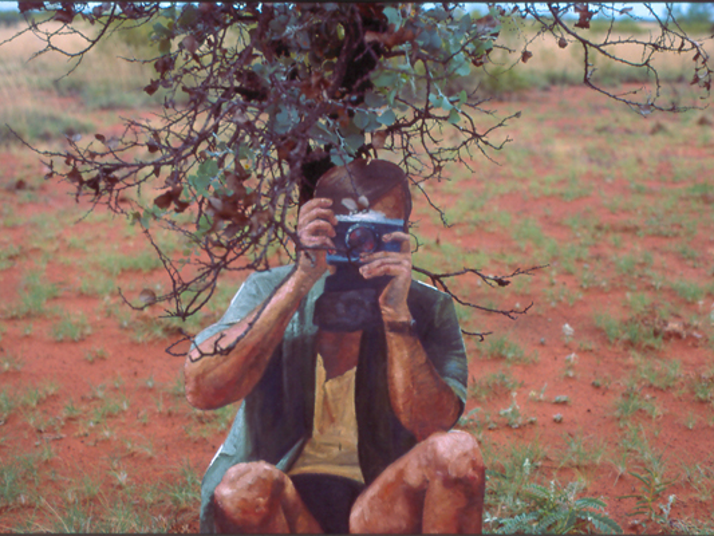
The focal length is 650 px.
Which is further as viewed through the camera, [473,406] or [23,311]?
[23,311]

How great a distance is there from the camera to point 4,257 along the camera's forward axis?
594 centimetres

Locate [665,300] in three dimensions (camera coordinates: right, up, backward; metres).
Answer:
(2.59, -0.28, -5.47)

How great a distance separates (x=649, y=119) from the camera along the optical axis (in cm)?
1394

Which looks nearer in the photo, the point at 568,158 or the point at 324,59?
the point at 324,59

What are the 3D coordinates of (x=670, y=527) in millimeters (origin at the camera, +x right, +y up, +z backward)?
(1385, -1146, -2875)

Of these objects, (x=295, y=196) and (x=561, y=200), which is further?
(x=561, y=200)

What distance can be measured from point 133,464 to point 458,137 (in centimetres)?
914

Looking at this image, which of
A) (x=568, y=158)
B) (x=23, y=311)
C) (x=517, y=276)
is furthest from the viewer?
(x=568, y=158)

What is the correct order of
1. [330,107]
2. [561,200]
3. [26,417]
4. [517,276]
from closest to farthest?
[330,107] < [26,417] < [517,276] < [561,200]

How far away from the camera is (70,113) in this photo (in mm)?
12430

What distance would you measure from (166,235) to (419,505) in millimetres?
5516

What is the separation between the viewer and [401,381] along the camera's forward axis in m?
1.90

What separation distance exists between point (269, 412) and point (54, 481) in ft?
5.91

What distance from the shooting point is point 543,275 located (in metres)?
6.00

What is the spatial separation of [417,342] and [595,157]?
31.5ft

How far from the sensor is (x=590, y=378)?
4.34 meters

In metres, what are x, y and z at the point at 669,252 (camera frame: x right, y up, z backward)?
(3.17, 0.16, -6.61)

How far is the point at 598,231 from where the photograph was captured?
7176mm

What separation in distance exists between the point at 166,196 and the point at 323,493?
1075 millimetres

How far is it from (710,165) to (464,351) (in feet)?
31.4

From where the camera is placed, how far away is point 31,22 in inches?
75.3

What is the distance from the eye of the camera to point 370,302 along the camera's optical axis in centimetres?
196
